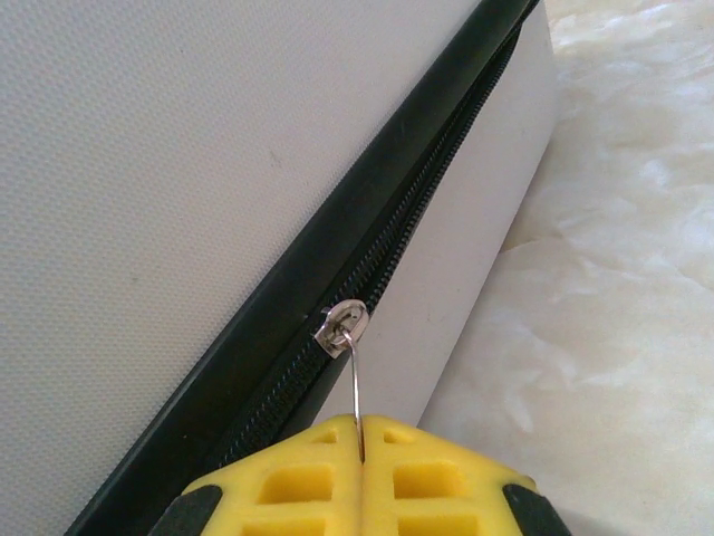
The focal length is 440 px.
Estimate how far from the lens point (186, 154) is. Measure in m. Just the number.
0.08

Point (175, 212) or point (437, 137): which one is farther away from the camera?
point (437, 137)

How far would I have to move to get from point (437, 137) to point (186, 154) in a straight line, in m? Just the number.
0.07

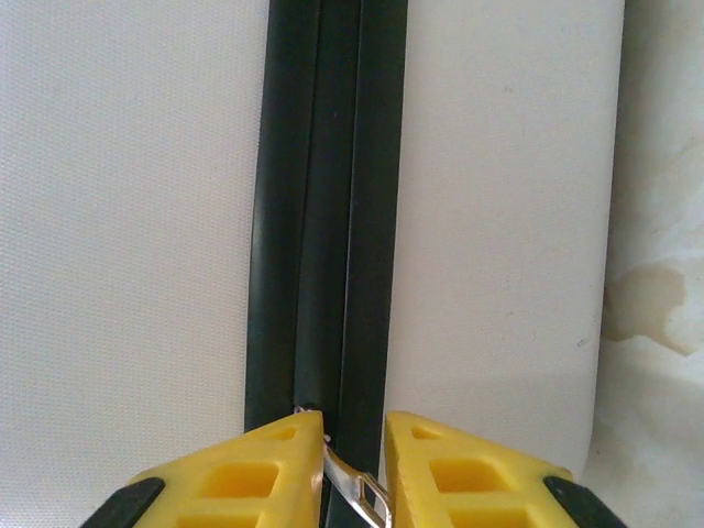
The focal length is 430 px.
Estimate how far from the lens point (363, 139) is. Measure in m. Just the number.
0.10

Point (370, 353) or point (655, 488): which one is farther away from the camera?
point (655, 488)

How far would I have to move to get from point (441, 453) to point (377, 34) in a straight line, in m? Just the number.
0.09

